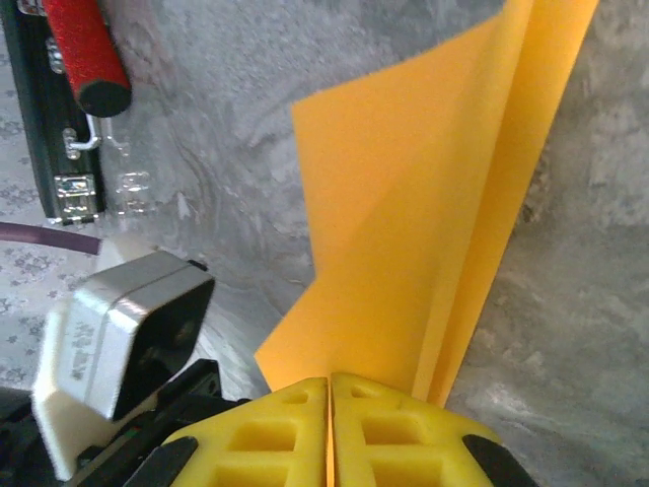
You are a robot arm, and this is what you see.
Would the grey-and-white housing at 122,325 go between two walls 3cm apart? No.
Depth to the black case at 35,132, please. Around 44.6cm.
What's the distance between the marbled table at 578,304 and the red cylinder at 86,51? About 35.8cm apart.
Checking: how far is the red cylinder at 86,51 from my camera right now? Its depth is about 29.9cm.
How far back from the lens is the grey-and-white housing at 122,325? Depth: 10.5cm.
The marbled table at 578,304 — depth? I'd estimate 7.4cm.
